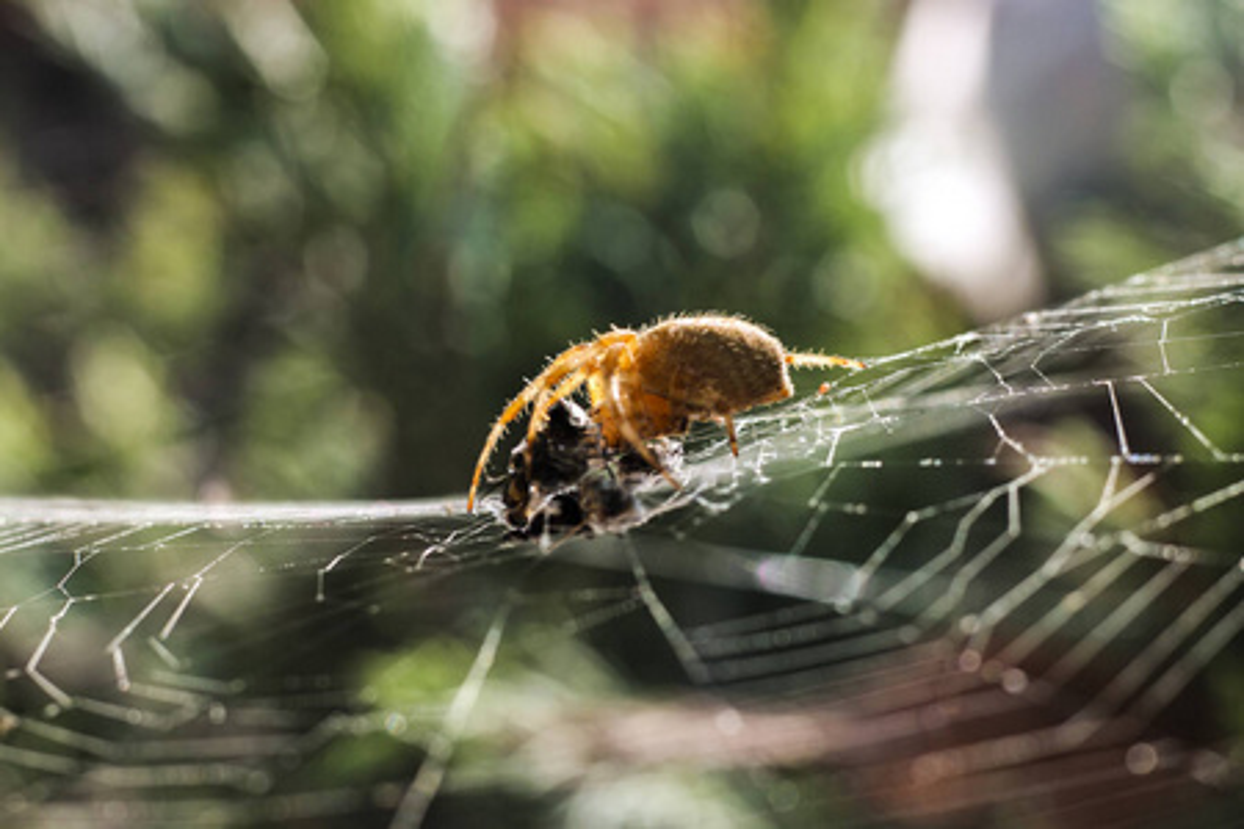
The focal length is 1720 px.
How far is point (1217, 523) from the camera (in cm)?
12.3
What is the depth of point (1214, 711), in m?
0.123
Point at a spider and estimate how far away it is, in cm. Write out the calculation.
Position in the image: (662, 382)
Opposite edges: (493, 424), (858, 360)
Size in pixels = sqrt((858 - 493)^2 + (424 - 360)^2) = 371 px
True size ≈ 2.1 cm
Distance from the camera = focal length * true size / size in pixels = 1720 * 2.1 / 371 = 9.7 cm
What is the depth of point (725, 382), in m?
0.096
